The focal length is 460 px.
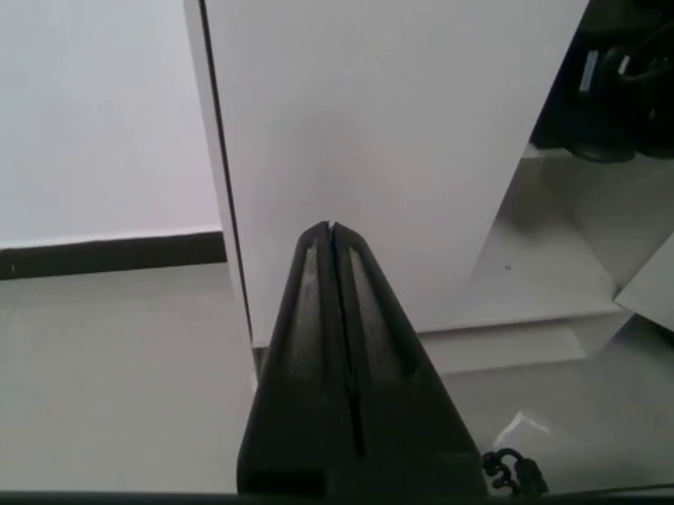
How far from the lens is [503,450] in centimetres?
67.8

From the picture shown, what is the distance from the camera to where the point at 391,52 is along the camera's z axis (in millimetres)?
335

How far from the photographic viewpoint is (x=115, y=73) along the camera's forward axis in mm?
572

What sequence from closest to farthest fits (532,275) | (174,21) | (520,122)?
(520,122) → (174,21) → (532,275)

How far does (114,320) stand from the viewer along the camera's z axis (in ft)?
2.404

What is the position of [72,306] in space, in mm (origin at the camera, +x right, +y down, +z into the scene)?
(-457, 93, 740)

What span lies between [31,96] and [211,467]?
1.842 ft

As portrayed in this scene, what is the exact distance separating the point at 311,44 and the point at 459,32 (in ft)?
0.353

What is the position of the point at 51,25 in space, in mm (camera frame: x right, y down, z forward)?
(-347, -276, 521)

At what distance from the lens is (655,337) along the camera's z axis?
83.1cm

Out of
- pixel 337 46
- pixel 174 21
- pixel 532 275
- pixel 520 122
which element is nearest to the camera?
pixel 337 46

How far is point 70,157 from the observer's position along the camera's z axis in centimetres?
63.9

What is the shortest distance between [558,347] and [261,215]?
603 millimetres

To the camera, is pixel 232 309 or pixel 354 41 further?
pixel 232 309

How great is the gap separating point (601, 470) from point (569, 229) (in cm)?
35.8

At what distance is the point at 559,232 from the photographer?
29.37 inches

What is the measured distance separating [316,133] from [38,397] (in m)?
0.606

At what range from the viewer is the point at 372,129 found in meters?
0.378

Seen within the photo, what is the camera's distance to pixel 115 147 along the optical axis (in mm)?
643

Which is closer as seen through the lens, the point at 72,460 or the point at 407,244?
the point at 407,244

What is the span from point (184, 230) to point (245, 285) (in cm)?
33.6

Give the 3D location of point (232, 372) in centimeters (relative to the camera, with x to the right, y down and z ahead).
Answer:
(-16.7, 18.9, 70.3)

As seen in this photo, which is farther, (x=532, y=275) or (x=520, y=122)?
(x=532, y=275)
